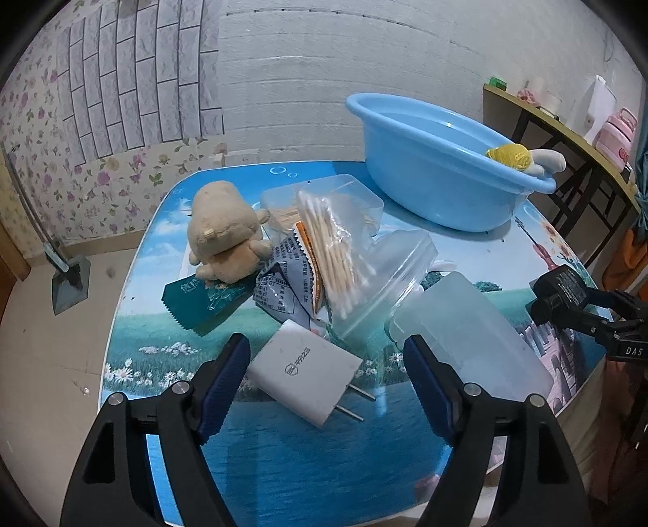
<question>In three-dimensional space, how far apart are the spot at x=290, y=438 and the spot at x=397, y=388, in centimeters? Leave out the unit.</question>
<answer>6.6</answer>
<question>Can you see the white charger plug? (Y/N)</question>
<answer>Y</answer>
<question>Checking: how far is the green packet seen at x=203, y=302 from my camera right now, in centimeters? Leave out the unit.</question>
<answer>14.0</answer>
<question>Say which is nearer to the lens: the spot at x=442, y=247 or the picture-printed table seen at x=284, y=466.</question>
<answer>picture-printed table seen at x=284, y=466</answer>
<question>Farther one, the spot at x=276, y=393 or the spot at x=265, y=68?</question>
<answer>spot at x=265, y=68</answer>
